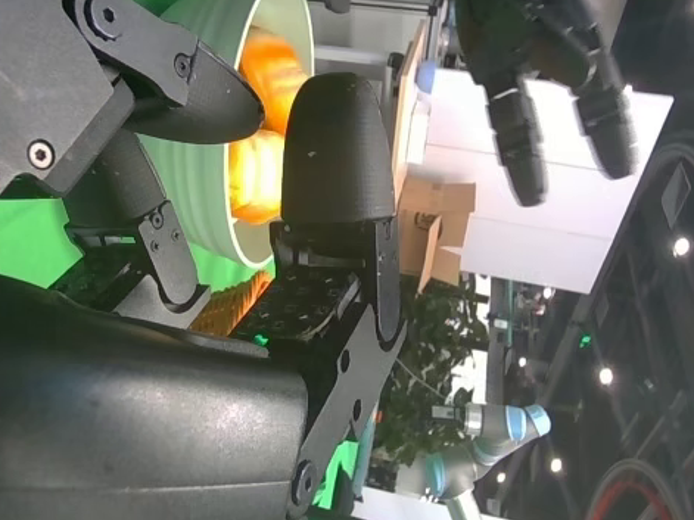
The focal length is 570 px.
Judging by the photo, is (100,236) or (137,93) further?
(100,236)

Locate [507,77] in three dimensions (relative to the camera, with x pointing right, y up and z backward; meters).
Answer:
(0.117, 0.133, -0.420)

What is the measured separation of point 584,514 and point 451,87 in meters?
3.984

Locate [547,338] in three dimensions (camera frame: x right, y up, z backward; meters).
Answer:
(1.656, -0.646, -4.870)

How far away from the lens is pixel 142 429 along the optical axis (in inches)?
3.04

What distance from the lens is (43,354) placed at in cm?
6.9

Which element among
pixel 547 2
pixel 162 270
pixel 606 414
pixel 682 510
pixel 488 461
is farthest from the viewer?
pixel 606 414

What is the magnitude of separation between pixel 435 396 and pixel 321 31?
2.366m

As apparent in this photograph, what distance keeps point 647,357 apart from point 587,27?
4.282m

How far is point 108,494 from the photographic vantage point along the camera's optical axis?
0.239ft

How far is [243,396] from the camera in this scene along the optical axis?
94 mm

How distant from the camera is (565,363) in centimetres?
492.3

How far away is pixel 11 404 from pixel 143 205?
0.106 m

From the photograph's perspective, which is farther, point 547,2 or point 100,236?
point 547,2

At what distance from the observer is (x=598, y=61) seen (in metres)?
0.383

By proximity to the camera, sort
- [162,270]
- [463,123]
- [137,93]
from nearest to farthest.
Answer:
1. [137,93]
2. [162,270]
3. [463,123]

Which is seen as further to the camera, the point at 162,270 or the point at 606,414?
the point at 606,414

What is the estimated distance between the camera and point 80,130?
0.324 feet

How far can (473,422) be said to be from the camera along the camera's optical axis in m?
1.239

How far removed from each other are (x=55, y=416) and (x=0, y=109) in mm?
49

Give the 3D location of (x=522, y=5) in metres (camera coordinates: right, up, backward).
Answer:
(0.119, 0.174, -0.391)

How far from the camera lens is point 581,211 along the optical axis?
2411 mm
